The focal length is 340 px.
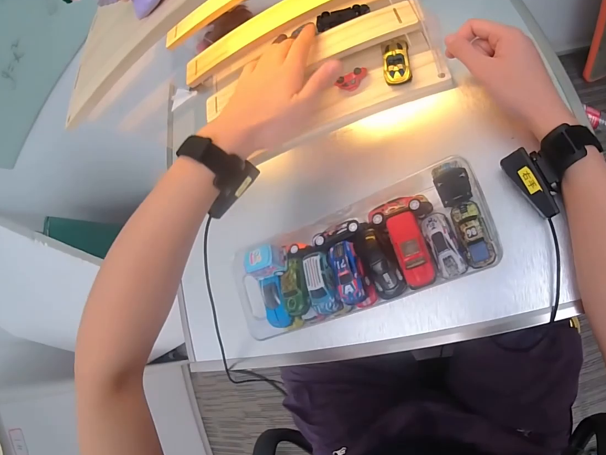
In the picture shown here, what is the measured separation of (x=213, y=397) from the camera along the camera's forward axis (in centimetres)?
138.3

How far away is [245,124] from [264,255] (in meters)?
0.132

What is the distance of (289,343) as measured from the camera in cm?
40.0

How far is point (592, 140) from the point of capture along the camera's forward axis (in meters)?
0.213

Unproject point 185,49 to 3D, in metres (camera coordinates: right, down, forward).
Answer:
(-0.194, -0.286, 0.468)

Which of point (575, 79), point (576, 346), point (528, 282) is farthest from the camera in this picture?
point (575, 79)

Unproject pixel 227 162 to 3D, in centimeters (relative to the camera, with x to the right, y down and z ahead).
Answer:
(-7.0, -6.1, 30.6)

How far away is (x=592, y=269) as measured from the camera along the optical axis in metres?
0.210

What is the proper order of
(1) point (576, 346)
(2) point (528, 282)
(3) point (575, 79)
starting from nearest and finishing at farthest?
(2) point (528, 282)
(1) point (576, 346)
(3) point (575, 79)

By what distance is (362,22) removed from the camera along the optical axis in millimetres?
339

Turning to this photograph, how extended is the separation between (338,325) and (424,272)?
123 millimetres

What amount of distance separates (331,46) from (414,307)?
1.015 ft

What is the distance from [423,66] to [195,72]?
11.50 inches

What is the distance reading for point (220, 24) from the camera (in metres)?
0.482

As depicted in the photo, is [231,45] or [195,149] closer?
[195,149]

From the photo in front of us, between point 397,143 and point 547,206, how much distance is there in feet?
0.585

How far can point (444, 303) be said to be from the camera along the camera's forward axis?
313 millimetres

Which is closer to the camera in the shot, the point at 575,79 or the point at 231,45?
the point at 231,45

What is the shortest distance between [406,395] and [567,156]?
0.386m

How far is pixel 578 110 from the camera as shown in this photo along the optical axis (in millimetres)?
254

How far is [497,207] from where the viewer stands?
29.6 centimetres

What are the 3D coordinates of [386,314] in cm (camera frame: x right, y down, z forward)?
(8.7, 9.0, 34.1)

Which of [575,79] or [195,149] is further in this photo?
[575,79]
